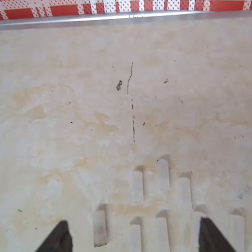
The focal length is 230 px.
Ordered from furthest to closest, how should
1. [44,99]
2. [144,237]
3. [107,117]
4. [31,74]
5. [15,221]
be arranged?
1. [31,74]
2. [44,99]
3. [107,117]
4. [15,221]
5. [144,237]

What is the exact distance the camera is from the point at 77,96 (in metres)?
0.399

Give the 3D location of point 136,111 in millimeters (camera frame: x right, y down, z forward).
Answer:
(18, -24, 369)

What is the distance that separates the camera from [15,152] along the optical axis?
36.9cm

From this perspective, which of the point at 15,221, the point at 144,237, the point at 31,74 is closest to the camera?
the point at 144,237

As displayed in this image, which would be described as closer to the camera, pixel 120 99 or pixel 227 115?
pixel 227 115

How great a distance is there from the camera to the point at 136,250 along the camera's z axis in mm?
285

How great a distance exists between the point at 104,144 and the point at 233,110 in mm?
201

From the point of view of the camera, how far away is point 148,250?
28.3 cm

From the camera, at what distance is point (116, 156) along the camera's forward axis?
0.340m

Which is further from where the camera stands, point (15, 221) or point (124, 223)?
point (15, 221)

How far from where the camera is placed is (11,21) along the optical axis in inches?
21.75

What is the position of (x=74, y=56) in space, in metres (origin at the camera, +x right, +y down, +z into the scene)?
(-0.100, -0.128, 0.443)

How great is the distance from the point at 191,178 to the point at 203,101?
11.9cm

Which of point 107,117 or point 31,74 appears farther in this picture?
point 31,74

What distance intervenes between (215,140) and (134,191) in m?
0.134

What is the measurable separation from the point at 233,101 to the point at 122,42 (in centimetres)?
23.0

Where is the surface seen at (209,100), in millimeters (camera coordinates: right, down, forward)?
(133, -39, 358)

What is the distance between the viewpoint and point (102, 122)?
369 mm

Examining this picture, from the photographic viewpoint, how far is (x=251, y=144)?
1.043 feet

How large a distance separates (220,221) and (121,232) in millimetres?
121

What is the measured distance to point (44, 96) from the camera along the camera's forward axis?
410 mm

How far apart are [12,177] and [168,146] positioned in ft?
0.760
